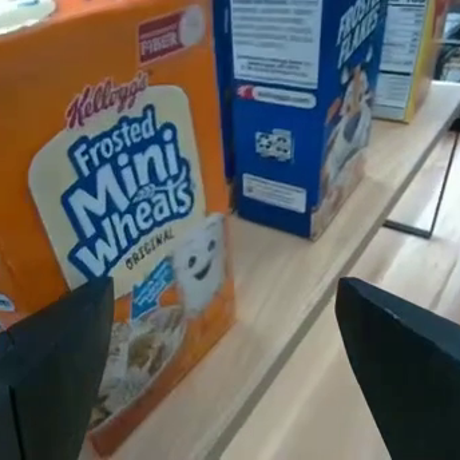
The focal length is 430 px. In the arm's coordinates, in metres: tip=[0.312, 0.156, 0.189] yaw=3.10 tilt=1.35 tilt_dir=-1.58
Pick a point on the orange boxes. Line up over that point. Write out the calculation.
Orange boxes: pixel (56, 206)
Going straight down, the gripper lands at: (243, 424)
Gap right in the image ≈ -0.035 m
Gap up in the image ≈ -0.003 m
Image right, in the arm's axes = (cos(yaw), sin(yaw)) = (cos(3.10), sin(3.10)) = (-0.999, 0.042)
Image up, in the arm's axes = (-sin(yaw), cos(yaw)) = (-0.042, -0.999)
Move = gap right * image right + gap up * image up = -0.035 * (-0.999, 0.042) + (-0.003) * (-0.042, -0.999) = (0.035, 0.002) m
Target = tip + move = (0.312, 0.156) + (0.035, 0.002) = (0.347, 0.158) m
Distance to move = sqrt(0.035^2 + 0.002^2) = 0.035 m
Lined up to begin with (within 0.02 m)? 0.035 >= 0.02, so no
